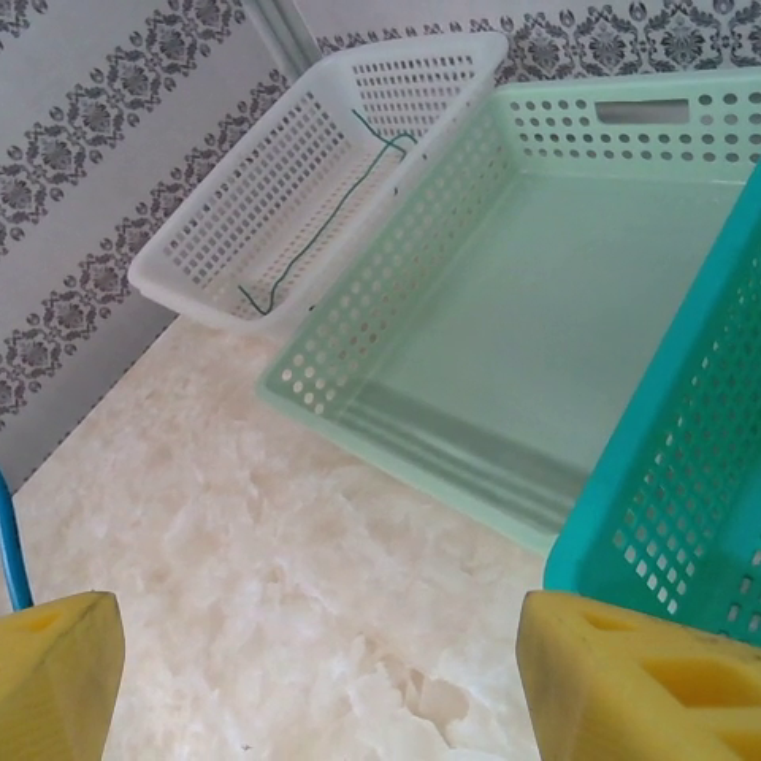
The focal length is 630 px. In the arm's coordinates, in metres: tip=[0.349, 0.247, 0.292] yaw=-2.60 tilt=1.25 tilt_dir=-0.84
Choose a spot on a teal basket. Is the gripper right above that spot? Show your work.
Teal basket: at (688, 531)
Where the gripper would land: below the picture
Offset right in the picture ≈ 0.069 m
Offset up in the picture ≈ 0.113 m
Picture right, in the arm's axes = (cos(yaw), sin(yaw)) = (cos(-2.60), sin(-2.60)) = (-0.857, -0.516)
Picture up, in the arm's axes = (-sin(yaw), cos(yaw)) = (0.516, -0.857)
Move = offset right × picture right + offset up × picture up = 0.069 × (-0.857, -0.516) + 0.113 × (0.516, -0.857) = (-0.001, -0.132) m
Target = tip + move = (0.349, 0.247) + (-0.001, -0.132) = (0.348, 0.115) m
Distance to move = √((-0.001)² + (-0.132)²) = 0.132 m
Lined up (within 0.02 m)? 0.132 ≥ 0.02, so no
